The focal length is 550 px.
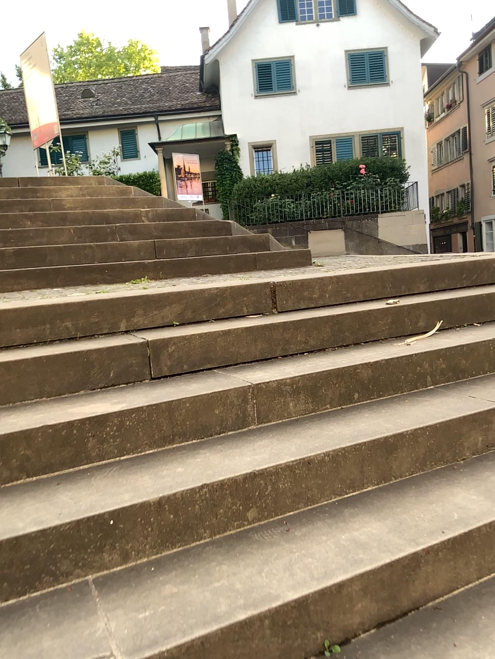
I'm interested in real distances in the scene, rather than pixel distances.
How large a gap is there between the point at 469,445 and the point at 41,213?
12.7 ft

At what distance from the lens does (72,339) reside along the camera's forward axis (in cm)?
211

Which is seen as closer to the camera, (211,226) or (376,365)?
(376,365)

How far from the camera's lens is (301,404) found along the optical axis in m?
1.90

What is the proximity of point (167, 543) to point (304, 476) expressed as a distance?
0.41 m

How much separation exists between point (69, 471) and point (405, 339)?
1451 mm

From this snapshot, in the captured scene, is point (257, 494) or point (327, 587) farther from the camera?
point (257, 494)

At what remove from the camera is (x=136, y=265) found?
386 centimetres

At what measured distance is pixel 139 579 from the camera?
1242 millimetres

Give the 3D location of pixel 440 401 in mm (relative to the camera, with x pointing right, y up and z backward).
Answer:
(691, -282, -1951)

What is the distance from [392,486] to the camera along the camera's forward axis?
1617mm

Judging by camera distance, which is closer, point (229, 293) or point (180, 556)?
point (180, 556)

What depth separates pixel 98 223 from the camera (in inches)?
175

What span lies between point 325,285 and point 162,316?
846 millimetres

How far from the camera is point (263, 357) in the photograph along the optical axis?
2186 millimetres

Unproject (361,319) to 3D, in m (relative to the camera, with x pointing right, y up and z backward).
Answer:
(0.51, 0.01, -2.43)

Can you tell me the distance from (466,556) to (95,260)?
310 cm

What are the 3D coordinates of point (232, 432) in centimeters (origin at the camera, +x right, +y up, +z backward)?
(-5, -35, -176)

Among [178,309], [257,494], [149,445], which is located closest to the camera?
[257,494]

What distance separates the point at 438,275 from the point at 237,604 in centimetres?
222

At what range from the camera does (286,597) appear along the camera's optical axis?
1.11 m

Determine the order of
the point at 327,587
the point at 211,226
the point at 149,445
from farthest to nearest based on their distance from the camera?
the point at 211,226 → the point at 149,445 → the point at 327,587

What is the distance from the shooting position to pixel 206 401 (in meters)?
1.75
